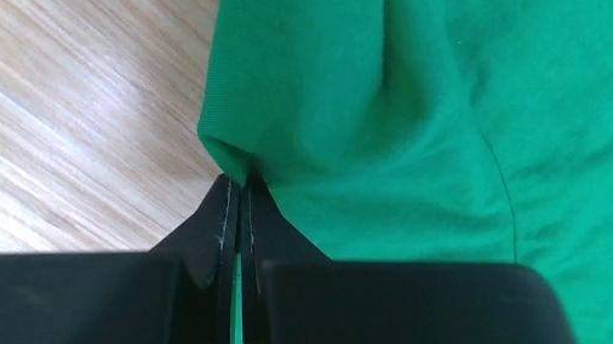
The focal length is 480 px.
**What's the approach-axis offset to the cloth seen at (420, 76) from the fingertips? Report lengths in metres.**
About 0.020 m

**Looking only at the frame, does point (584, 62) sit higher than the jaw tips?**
Yes

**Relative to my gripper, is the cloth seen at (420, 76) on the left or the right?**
Right

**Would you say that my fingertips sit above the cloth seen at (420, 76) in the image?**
No

